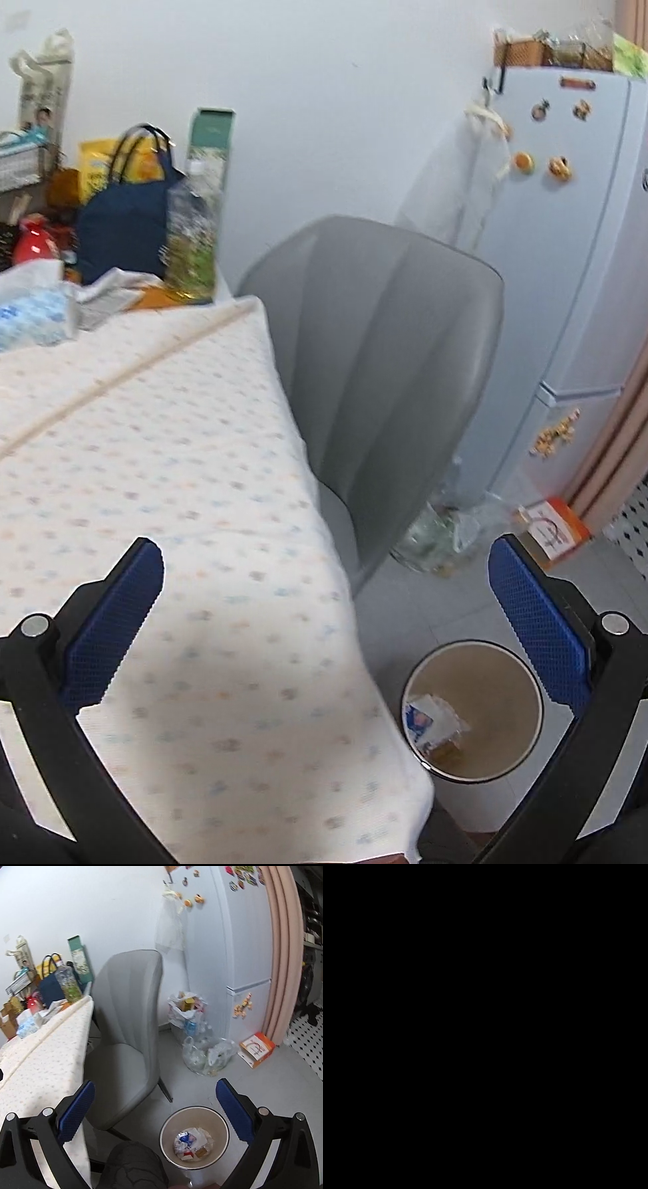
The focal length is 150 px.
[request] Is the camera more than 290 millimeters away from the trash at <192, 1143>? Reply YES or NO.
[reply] YES
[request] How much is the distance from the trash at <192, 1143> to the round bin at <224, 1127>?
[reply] 241 millimeters
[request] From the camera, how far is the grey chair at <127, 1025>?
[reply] 727 millimeters
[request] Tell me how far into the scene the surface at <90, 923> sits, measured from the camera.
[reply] 794 millimeters
